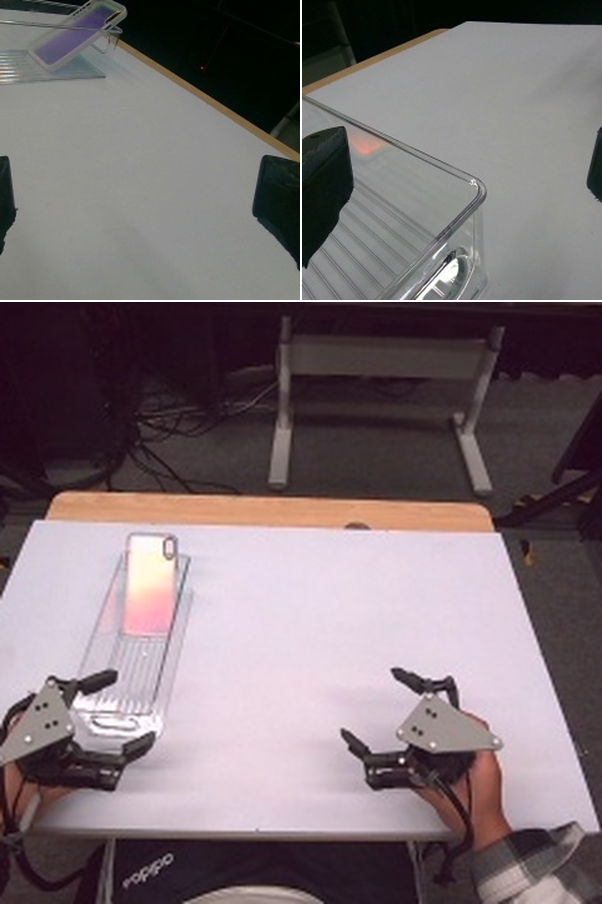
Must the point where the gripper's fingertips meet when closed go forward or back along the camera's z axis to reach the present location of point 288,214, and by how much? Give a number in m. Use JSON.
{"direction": "back", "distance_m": 0.026}

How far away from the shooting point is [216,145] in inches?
14.96

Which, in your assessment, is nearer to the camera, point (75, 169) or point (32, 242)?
point (32, 242)

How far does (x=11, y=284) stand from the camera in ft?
0.48

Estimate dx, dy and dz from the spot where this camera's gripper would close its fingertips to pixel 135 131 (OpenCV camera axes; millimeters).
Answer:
(-10, -28, 216)

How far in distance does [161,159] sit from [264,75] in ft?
4.89

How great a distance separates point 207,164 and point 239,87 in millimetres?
1470

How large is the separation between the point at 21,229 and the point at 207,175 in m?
0.21

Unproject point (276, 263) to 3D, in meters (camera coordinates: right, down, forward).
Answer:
(0.106, 0.096, 0.249)

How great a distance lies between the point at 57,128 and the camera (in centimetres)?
27.5

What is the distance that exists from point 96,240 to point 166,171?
4.72 inches

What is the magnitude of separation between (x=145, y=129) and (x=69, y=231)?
0.18m

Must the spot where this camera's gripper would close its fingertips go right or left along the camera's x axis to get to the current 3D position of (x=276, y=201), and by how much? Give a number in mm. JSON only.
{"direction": "right", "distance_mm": 47}

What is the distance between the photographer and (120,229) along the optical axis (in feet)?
0.69

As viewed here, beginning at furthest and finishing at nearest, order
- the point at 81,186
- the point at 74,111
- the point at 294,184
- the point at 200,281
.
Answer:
the point at 74,111 → the point at 81,186 → the point at 200,281 → the point at 294,184

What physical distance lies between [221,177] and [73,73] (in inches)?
9.81

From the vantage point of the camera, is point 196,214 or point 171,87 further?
point 171,87

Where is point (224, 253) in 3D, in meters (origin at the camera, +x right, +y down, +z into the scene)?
(0.060, 0.085, 0.234)

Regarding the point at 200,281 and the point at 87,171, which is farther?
the point at 87,171

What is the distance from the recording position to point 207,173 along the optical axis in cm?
31.9

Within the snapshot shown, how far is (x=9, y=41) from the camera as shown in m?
0.36

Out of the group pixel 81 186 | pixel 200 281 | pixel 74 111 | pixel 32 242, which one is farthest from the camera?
pixel 74 111

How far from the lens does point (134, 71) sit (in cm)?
48.8

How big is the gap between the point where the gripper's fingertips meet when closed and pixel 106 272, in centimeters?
10.1

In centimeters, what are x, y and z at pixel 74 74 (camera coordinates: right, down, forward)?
(-11.1, -11.1, 38.6)

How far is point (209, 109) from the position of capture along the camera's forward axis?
472 mm

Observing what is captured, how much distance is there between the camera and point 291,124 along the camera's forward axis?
1597 mm
